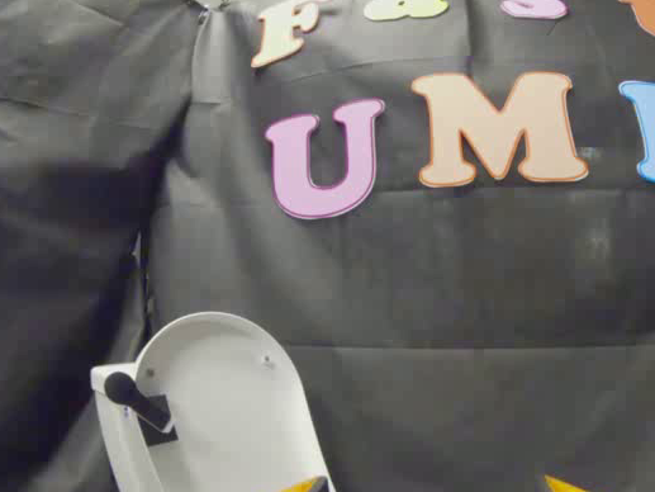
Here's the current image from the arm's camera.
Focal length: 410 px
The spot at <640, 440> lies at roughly 589 mm from the camera.
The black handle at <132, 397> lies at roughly 467 mm from the camera.
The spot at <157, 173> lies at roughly 1012 mm from the camera.
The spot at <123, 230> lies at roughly 920 mm from the camera.
